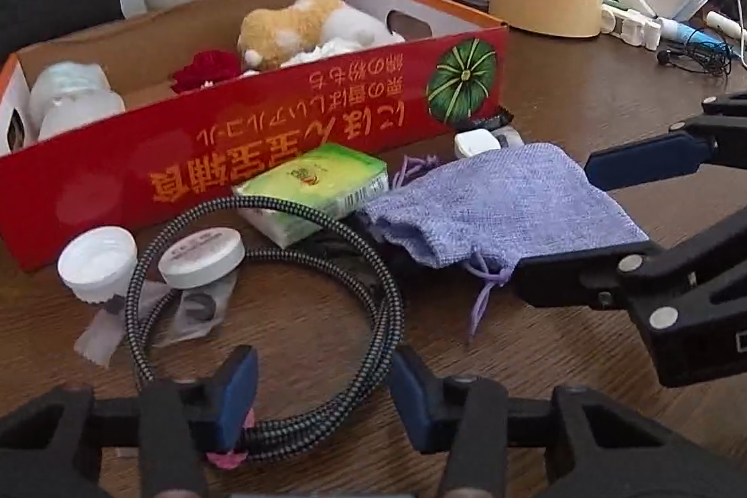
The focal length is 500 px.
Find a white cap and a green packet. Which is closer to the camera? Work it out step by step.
White cap: pixel (204, 255), depth ≈ 21.9 cm
Green packet: pixel (334, 180), depth ≈ 24.7 cm
Depths: 21.9 < 24.7
Closer to the camera: white cap
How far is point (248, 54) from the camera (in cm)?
39.0
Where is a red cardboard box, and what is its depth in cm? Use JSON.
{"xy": [137, 168], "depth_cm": 23.9}
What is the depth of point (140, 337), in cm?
20.0
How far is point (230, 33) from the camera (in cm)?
43.7
